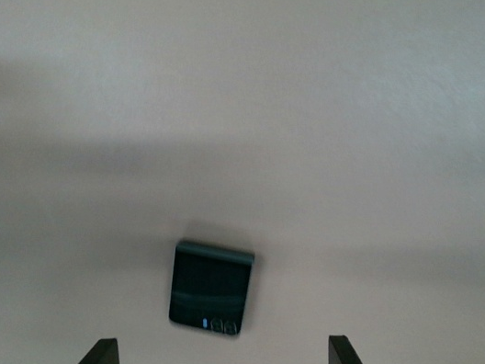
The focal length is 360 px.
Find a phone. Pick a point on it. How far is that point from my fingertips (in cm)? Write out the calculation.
Where the fingertips would meet: at (224, 343), depth ≈ 16.4 cm
Phone: at (210, 287), depth ≈ 32.1 cm
Ahead = object depth - fingertip depth = 32.1 - 16.4 = 15.7 cm
Right of the fingertips ≈ -2.2 cm
Down from the fingertips ≈ 0.6 cm
Distance = √(ahead² + right² + down²) = √(15.7² + (-2.2)² + 0.6²) = 15.9 cm
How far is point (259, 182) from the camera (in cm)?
30.9
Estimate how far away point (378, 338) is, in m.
0.331
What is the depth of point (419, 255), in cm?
30.7
